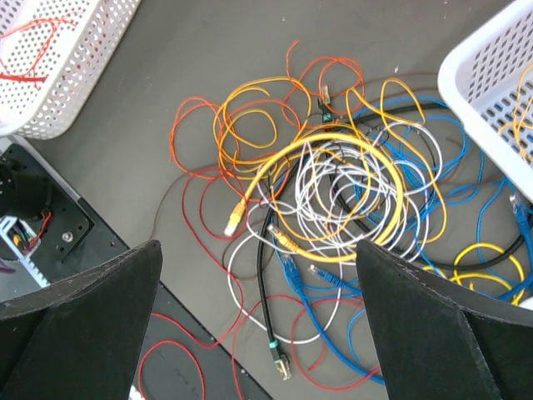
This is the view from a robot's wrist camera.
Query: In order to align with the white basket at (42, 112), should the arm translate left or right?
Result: left
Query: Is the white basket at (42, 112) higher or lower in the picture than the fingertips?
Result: higher
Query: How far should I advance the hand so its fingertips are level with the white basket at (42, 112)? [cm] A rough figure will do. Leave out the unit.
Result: 28
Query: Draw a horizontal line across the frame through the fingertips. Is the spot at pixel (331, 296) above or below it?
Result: below
